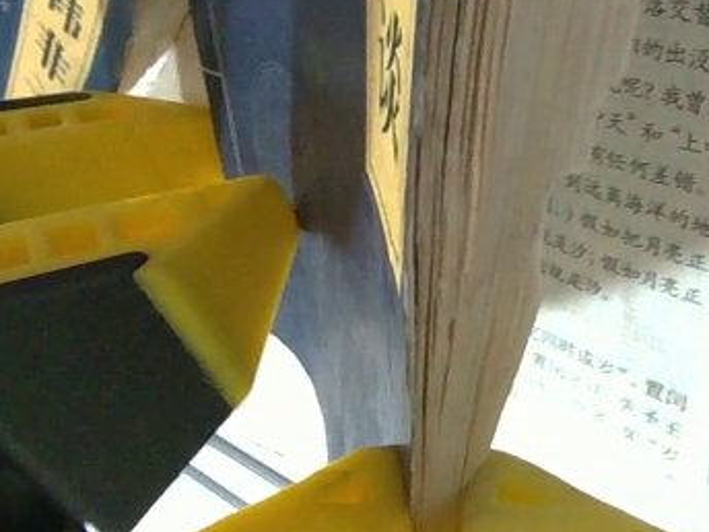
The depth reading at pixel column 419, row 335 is 7.5 centimeters.
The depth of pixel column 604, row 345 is 13.9 centimeters.
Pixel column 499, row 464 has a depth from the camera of 8.6 centimeters.
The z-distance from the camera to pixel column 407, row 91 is 7.1 centimeters.
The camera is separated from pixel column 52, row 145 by 17.7 centimeters.
